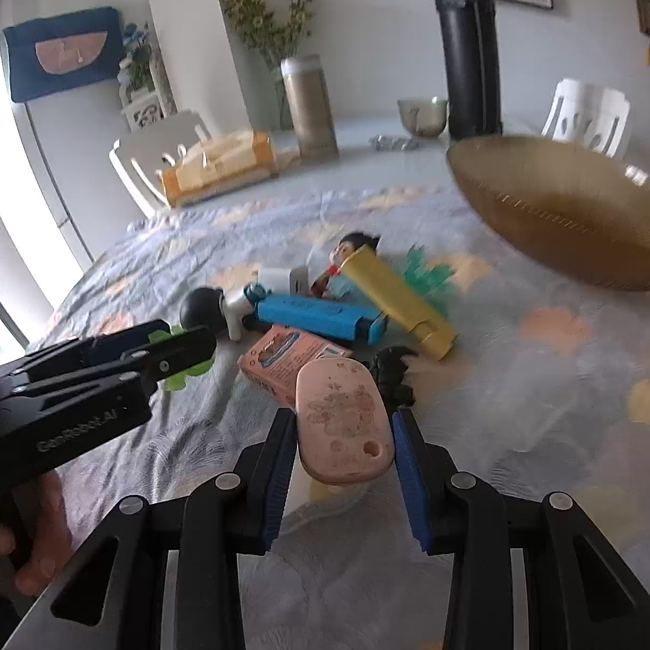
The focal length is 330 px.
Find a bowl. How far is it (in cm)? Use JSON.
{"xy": [424, 116], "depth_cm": 51.7}
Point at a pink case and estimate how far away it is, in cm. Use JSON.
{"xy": [344, 426], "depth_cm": 11.8}
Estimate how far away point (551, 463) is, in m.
0.129
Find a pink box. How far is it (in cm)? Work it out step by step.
Location: (276, 361)
Endpoints: (262, 387), (315, 335)
Size in pixels = √((315 - 262)² + (387 - 335)²) = 74 px
Actual size ≈ 4.2 cm
Distance from the camera = focal length · actual size / size in pixels = 330 · 4.2 / 74 = 18.7 cm
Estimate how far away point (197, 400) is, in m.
0.193
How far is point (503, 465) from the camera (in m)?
0.136
